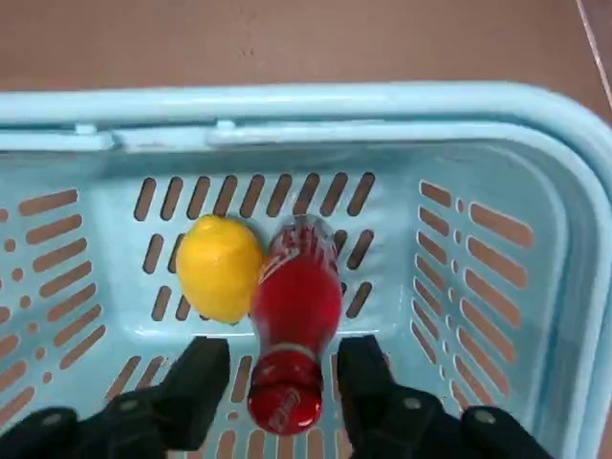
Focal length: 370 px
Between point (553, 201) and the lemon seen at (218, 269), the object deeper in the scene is the lemon seen at (218, 269).
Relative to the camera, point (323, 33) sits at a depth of 26.4 centimeters.
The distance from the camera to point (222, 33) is 26.5 centimeters.
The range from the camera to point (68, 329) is 26.9 centimeters.
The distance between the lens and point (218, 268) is 25.8 centimeters.
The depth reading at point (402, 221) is 30.0 centimeters.
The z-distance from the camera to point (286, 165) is 29.0 centimeters.
